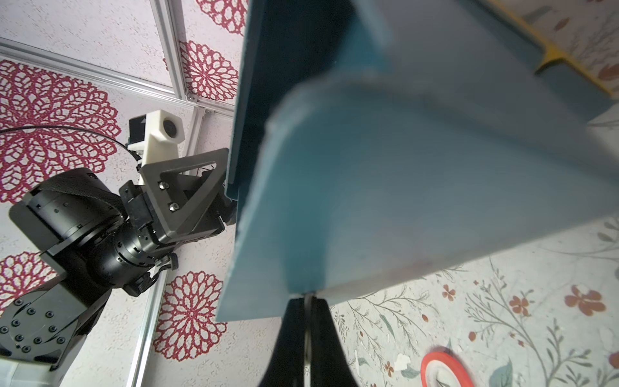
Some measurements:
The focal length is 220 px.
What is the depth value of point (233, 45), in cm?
About 54.2cm.
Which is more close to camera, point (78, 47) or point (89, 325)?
Point (89, 325).
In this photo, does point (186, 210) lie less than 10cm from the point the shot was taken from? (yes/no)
No.
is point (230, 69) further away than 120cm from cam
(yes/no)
No.
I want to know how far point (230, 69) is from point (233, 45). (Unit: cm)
About 7.8cm.
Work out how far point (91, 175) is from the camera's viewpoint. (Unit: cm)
About 24.8cm.
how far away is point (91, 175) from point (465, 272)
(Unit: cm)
About 41.4cm.
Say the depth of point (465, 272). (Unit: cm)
About 21.1cm.
